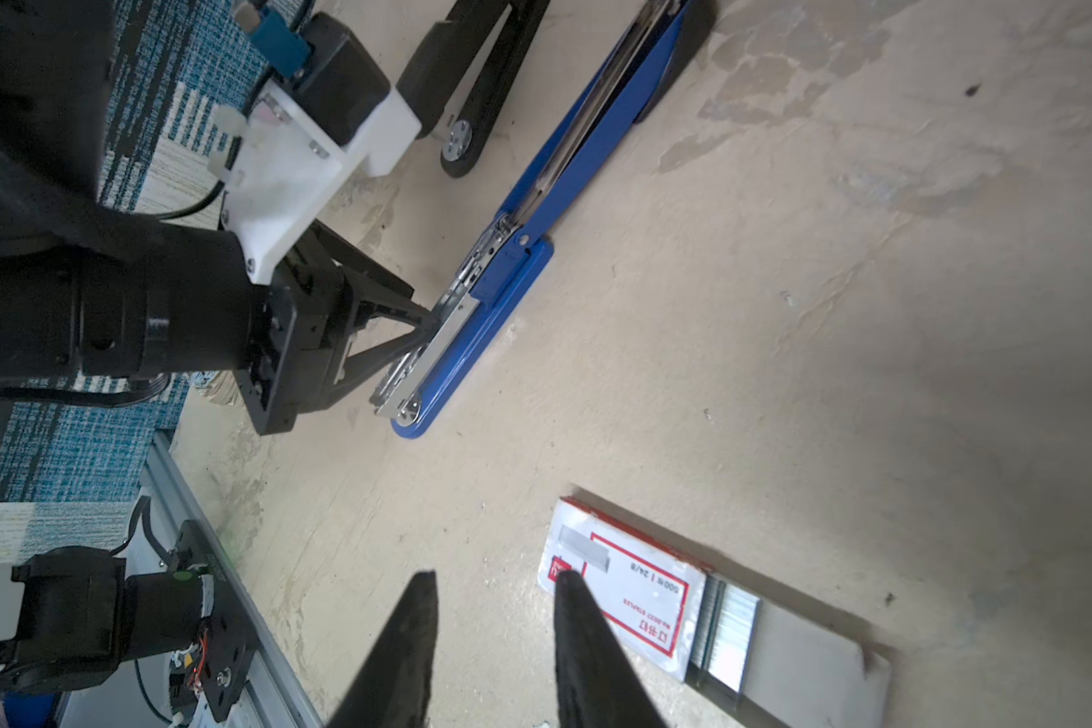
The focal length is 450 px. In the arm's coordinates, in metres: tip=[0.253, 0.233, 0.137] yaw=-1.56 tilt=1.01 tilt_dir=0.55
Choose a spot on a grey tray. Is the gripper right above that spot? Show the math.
Grey tray: pixel (813, 673)
Going straight down, the gripper lands at: (672, 562)
Offset right in the picture ≈ 0.039 m
Offset up in the picture ≈ -0.030 m
Picture right, in the arm's axes = (cos(yaw), sin(yaw)) = (cos(-1.56), sin(-1.56)) = (0.011, -1.000)
Picture up, in the arm's axes = (-sin(yaw), cos(yaw)) = (1.000, 0.011)
Move = offset right * picture right + offset up * picture up = 0.039 * (0.011, -1.000) + (-0.030) * (1.000, 0.011) = (-0.030, -0.039) m
Goal = tip + move = (0.253, 0.233) + (-0.030, -0.039) = (0.223, 0.194) m
Length of the move = sqrt((-0.030)^2 + (-0.039)^2) = 0.049 m
Lined up (within 0.02 m)? 0.049 >= 0.02, so no
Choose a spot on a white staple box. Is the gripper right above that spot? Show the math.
White staple box: pixel (618, 599)
Going straight down, the gripper lands at: (672, 562)
Offset right in the picture ≈ -0.024 m
Offset up in the picture ≈ -0.014 m
Picture right, in the arm's axes = (cos(yaw), sin(yaw)) = (cos(-1.56), sin(-1.56)) = (0.011, -1.000)
Picture up, in the arm's axes = (-sin(yaw), cos(yaw)) = (1.000, 0.011)
Move = offset right * picture right + offset up * picture up = -0.024 * (0.011, -1.000) + (-0.014) * (1.000, 0.011) = (-0.014, 0.024) m
Goal = tip + move = (0.253, 0.233) + (-0.014, 0.024) = (0.239, 0.257) m
Length of the move = sqrt((-0.014)^2 + 0.024^2) = 0.028 m
Lined up (within 0.02 m)? 0.028 >= 0.02, so no
